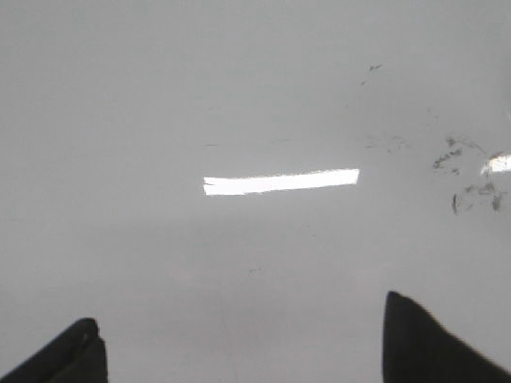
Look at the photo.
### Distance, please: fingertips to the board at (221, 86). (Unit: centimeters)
27.9 centimeters

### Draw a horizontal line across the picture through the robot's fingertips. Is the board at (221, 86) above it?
yes

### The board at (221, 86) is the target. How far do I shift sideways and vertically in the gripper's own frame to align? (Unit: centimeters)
1.7 centimeters to the left, 3.9 centimeters up

